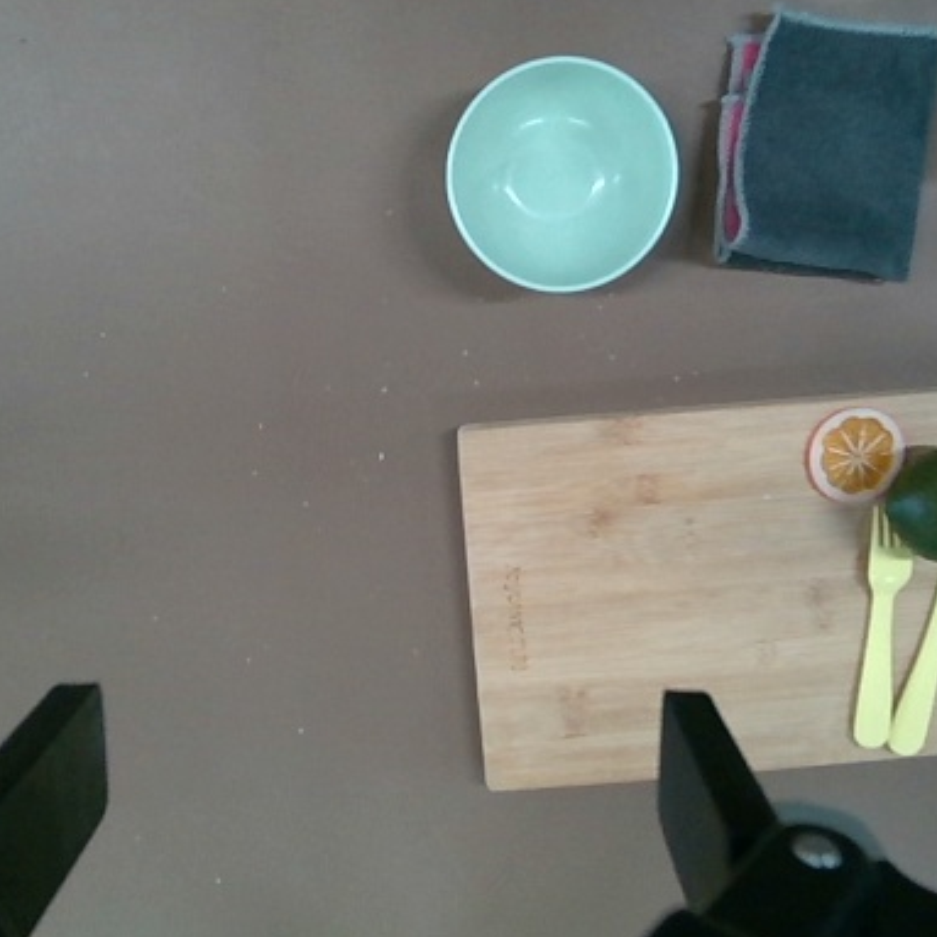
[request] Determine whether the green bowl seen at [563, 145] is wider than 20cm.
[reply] no
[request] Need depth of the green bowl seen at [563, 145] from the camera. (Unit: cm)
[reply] That's 52cm.
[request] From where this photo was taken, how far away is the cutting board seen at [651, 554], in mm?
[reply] About 569mm from the camera.
